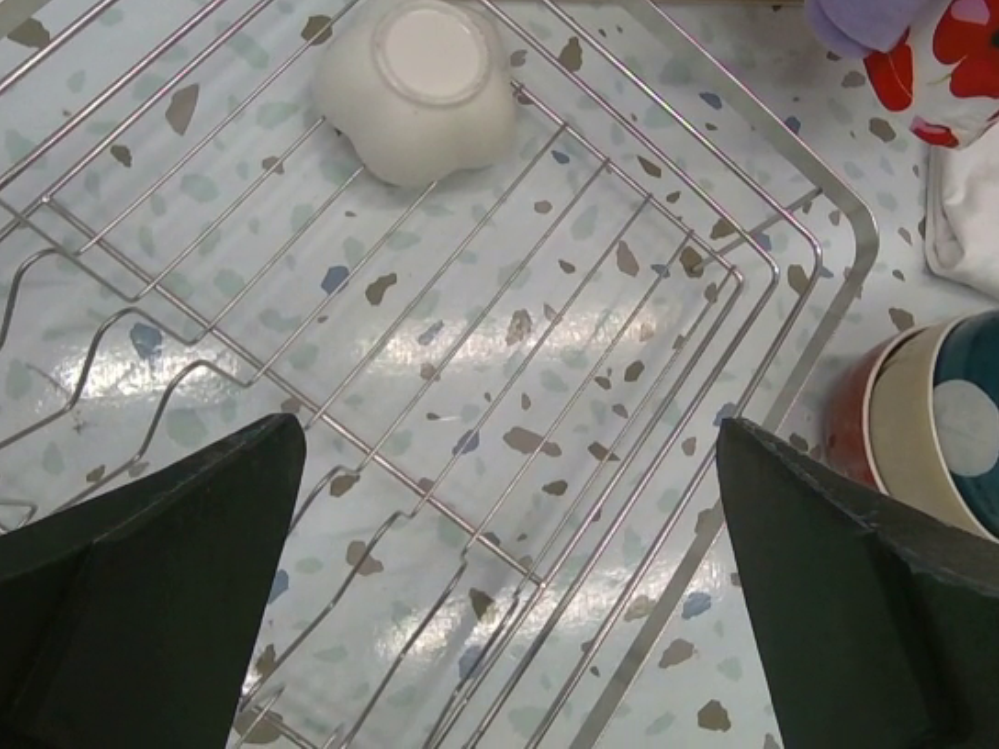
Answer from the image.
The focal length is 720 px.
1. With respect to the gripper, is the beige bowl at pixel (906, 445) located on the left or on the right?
right
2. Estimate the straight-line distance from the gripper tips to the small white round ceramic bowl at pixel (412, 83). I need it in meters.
0.215 m
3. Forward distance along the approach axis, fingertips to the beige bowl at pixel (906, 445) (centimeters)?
9.3 cm
